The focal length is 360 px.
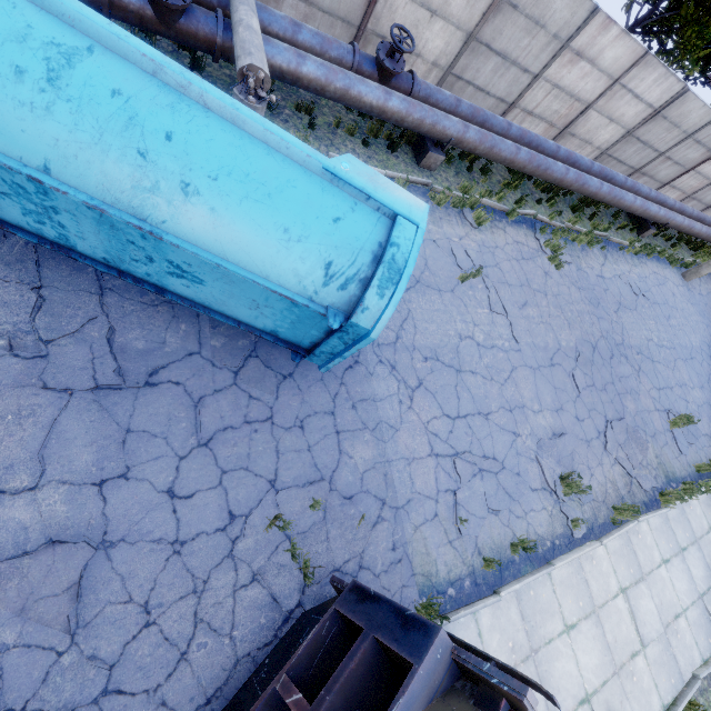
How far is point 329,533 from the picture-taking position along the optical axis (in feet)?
16.8

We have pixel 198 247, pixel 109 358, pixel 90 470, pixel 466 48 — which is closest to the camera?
pixel 198 247

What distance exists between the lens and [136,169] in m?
3.17

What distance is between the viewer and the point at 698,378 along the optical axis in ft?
43.4

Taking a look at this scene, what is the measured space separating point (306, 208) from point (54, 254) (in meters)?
3.66

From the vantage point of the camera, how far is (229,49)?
621cm

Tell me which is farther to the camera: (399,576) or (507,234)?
(507,234)

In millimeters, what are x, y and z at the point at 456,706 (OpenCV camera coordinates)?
(789, 2752, 2791)

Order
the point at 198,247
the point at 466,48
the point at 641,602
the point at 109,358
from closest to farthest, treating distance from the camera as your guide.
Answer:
the point at 198,247
the point at 109,358
the point at 641,602
the point at 466,48

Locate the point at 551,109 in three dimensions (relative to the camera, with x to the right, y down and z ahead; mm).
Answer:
(6748, -8468, 12234)

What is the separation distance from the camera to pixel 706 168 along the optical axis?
17.0m

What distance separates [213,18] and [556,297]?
10232 millimetres

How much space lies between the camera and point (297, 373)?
18.9 ft

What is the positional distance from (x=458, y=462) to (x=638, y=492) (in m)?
5.93

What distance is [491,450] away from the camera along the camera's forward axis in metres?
7.14

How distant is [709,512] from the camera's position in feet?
33.4

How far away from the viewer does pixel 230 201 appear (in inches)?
134

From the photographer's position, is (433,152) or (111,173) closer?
(111,173)

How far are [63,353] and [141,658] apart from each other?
3.54 m

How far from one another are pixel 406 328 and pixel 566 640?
250 inches

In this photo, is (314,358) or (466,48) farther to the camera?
(466,48)

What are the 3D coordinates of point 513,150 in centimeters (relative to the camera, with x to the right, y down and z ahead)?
(436, -564, 978)

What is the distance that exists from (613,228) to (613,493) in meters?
11.5
